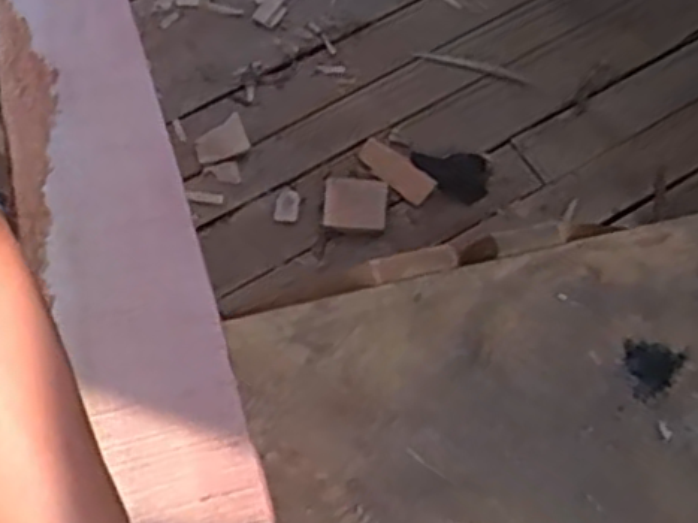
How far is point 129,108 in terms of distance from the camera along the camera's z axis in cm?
68.7

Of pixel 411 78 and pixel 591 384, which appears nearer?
pixel 591 384

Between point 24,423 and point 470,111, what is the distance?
1.15m

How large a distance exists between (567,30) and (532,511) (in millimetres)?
1052

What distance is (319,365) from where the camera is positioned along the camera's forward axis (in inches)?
22.03

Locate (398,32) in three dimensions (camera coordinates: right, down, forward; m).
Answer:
(0.074, -0.352, 1.427)

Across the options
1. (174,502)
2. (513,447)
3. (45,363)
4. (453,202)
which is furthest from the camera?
(453,202)

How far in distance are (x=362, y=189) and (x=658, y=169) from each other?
0.39m

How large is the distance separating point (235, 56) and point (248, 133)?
0.435 feet

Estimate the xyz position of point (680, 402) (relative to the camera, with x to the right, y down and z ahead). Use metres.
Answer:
(0.195, 0.083, 0.571)

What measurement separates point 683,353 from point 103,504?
15.24 inches

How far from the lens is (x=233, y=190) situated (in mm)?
1302

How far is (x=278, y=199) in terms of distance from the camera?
4.265 ft

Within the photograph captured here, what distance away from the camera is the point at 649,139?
1.38 meters

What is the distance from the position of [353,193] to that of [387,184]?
4.9 centimetres

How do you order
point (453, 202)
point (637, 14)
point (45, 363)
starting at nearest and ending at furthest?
point (45, 363), point (453, 202), point (637, 14)

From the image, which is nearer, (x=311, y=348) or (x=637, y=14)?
(x=311, y=348)

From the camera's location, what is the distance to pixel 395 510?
21.14 inches

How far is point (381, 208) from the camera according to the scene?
1.29m

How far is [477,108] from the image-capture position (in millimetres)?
1372

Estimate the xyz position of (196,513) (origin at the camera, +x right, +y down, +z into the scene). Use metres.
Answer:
(-0.074, 0.122, 0.449)

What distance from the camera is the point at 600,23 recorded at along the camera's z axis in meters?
1.44

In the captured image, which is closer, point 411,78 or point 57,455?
point 57,455
